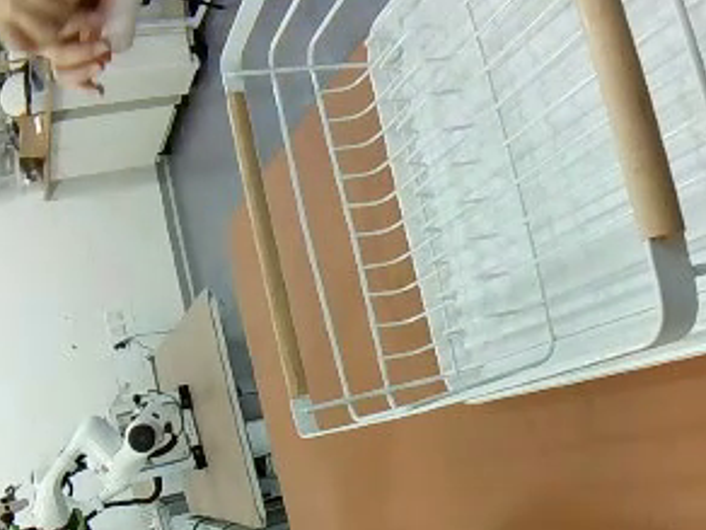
**Question:** Between the spot at column 404, row 465 and the spot at column 661, row 165, what's closest to the camera? Answer in a sentence.
**Answer:** The closer one is the spot at column 661, row 165.

**Question:** So how far away from us is the spot at column 117, row 274 in this picture? I need it in cm. Round it. Tell me briefly.
**Answer:** Around 534 centimeters.

**Question:** I'm trying to tell which is farther from the camera, the spot at column 238, row 366 or the spot at column 591, row 315. Answer in a sentence.
**Answer:** The spot at column 238, row 366 is deeper.

**Question:** Could you estimate how far the spot at column 172, row 122 is from the camera? I need it in cm. Round it. Answer in a sentence.
**Answer:** I'd say 544 centimeters.

